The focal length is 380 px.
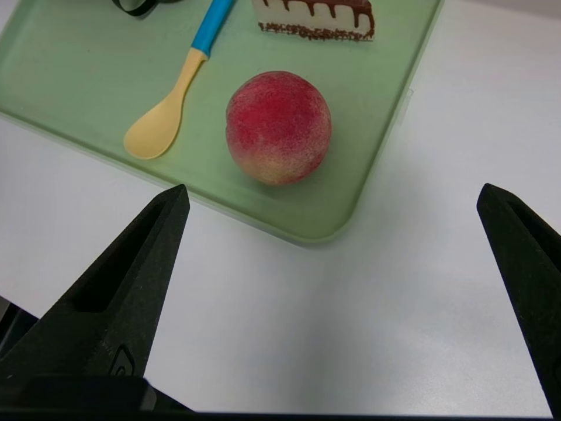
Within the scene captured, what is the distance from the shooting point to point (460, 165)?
0.873 ft

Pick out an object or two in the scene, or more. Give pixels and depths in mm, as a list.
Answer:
- peach [277, 125]: 229 mm

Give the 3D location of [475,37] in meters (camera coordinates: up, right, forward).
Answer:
(0.132, 0.149, 0.282)

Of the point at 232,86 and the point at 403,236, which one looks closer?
the point at 403,236

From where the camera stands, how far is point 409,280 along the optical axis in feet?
0.85

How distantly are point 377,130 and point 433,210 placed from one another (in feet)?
0.24

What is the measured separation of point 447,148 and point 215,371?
9.26 inches

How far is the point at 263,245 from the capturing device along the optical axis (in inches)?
11.36

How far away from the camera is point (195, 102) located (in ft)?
1.06

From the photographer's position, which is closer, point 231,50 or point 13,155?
point 231,50

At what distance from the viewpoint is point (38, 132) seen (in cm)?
35.4

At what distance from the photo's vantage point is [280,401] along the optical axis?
0.26 m

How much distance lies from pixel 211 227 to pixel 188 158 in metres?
0.06

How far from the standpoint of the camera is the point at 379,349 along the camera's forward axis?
25.5cm

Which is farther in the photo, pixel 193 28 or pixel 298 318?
pixel 193 28

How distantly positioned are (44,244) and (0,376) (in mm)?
315

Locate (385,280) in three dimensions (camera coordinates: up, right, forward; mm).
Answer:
(-50, 74, 263)

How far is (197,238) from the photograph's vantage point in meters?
0.30
